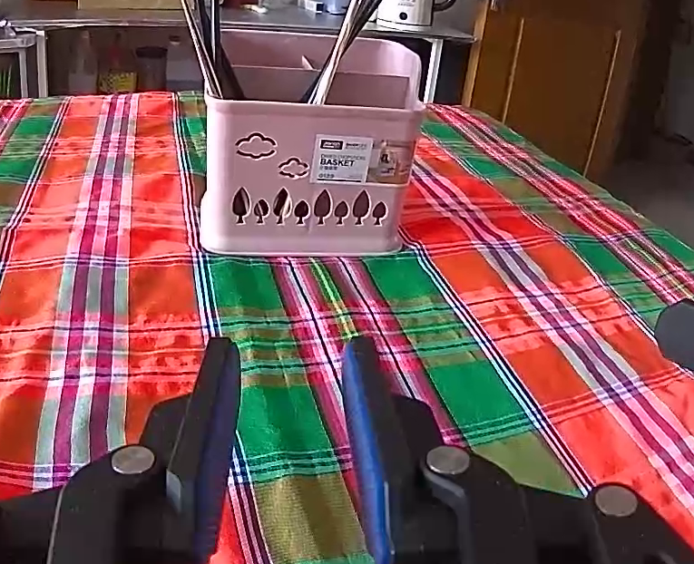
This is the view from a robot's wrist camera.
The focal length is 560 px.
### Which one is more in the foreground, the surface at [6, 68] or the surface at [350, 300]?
The surface at [350, 300]

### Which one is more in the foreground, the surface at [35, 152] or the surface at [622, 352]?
The surface at [622, 352]

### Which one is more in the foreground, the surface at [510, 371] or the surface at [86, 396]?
The surface at [86, 396]

